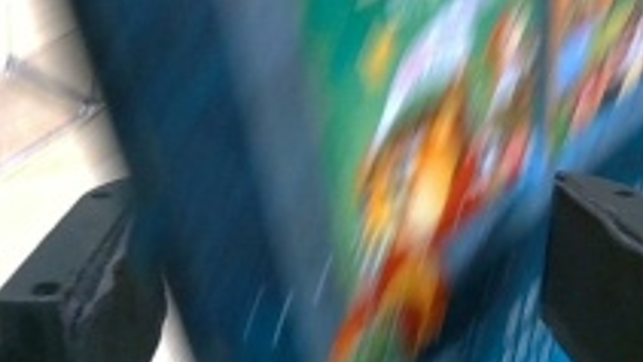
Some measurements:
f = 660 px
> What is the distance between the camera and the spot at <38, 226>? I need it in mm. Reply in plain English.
The spot at <38, 226> lies at roughly 243 millimeters from the camera.
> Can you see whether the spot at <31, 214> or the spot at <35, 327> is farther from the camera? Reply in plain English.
Of the spot at <31, 214> and the spot at <35, 327>, the camera is farther from the spot at <31, 214>.
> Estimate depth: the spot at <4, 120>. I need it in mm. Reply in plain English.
The spot at <4, 120> has a depth from the camera of 276 millimeters.
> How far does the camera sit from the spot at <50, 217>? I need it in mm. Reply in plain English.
The distance from the camera to the spot at <50, 217> is 248 millimeters.
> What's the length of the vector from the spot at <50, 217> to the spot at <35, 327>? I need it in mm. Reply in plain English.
The actual distance between the spot at <50, 217> and the spot at <35, 327> is close to 195 millimeters.
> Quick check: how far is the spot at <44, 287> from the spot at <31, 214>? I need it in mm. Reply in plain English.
The spot at <44, 287> and the spot at <31, 214> sit about 195 millimeters from each other.
